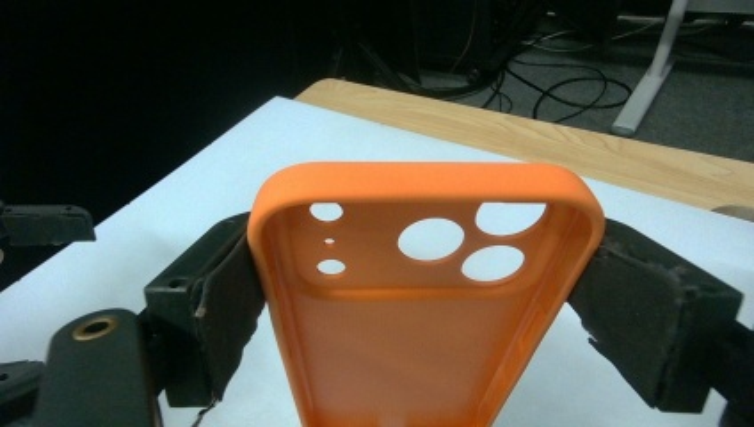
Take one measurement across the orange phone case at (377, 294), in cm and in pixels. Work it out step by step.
Physical span ~ 6.8 cm
Endpoints: (265, 294), (568, 294)
Span in the image = 568 - 265 = 303 px
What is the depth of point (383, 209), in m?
0.08
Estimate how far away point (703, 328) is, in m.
0.06
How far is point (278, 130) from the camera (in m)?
0.50
